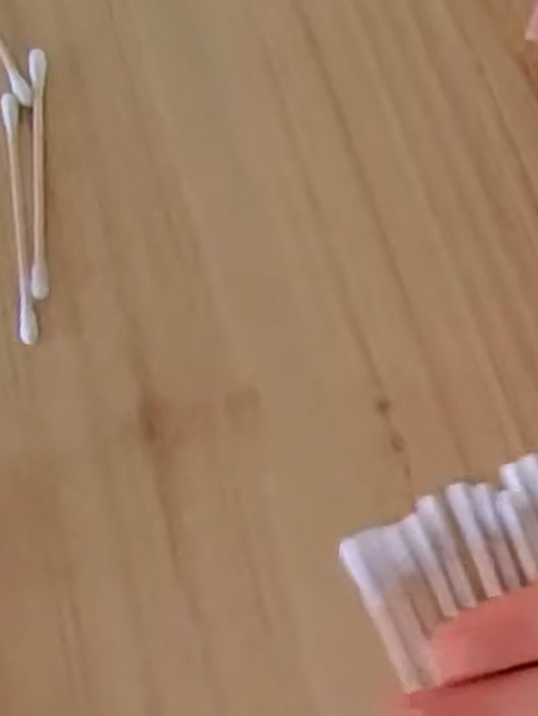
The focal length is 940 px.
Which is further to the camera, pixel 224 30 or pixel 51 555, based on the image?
pixel 224 30

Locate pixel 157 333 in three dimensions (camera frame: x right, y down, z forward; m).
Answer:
(-0.029, -0.006, 0.244)

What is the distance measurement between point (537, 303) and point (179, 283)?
0.093 m

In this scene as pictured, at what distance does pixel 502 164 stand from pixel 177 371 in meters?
0.103

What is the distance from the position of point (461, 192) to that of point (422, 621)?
10.9cm

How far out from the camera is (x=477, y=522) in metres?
0.228

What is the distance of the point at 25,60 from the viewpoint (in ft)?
0.860

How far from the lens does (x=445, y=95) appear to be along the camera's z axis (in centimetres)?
25.3

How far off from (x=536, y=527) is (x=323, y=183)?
10.3cm

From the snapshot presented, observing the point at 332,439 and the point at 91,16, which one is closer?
the point at 332,439

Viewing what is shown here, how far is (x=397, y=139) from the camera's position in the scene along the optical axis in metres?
0.251

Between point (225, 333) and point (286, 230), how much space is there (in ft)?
0.105

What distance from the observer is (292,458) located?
23.6 centimetres

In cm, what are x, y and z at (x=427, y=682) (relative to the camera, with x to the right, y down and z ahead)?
(3.6, 7.2, 21.6)

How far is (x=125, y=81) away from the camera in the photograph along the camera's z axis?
0.259 meters

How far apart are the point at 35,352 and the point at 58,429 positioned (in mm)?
21

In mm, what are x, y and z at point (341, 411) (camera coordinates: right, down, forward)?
(18, 13, 238)

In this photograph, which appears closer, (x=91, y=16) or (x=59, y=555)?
(x=59, y=555)

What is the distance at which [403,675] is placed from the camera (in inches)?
8.60

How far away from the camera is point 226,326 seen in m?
0.243

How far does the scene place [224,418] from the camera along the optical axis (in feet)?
0.783
